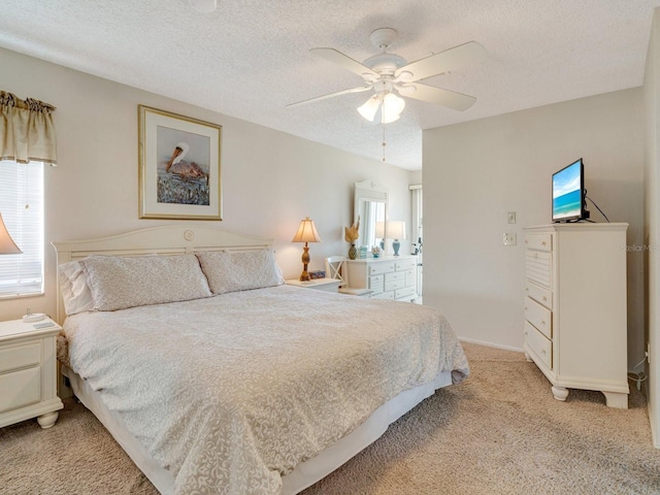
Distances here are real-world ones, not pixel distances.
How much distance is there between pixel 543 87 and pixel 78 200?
12.5ft

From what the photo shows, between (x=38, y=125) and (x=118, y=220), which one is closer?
(x=38, y=125)

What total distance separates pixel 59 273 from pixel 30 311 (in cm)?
33

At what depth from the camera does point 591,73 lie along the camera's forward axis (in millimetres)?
2668

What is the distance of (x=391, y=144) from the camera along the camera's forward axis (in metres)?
4.68

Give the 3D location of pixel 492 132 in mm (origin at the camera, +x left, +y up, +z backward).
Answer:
(-1699, 1203, -3658)

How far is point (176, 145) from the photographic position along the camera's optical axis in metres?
3.18

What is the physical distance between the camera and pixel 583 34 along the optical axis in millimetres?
2143

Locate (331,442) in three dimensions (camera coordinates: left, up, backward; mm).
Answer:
(-6, -800, -1432)

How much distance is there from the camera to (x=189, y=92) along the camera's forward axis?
118 inches

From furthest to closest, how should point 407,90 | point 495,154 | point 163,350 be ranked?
point 495,154 > point 407,90 > point 163,350

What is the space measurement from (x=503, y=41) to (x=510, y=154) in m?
1.57

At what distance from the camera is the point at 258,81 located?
9.16 ft

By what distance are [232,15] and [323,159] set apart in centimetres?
276

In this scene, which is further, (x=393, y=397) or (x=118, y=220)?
(x=118, y=220)

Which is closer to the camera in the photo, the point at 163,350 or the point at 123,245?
the point at 163,350

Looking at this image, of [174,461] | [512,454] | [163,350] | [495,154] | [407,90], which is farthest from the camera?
[495,154]

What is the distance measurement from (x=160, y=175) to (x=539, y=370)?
3712 mm

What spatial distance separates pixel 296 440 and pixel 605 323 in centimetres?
227

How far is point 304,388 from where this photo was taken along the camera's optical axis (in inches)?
53.7

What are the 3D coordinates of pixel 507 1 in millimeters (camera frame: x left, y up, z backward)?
(-935, 1292, -1838)

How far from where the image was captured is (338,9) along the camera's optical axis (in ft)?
6.23

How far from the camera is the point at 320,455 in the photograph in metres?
1.52
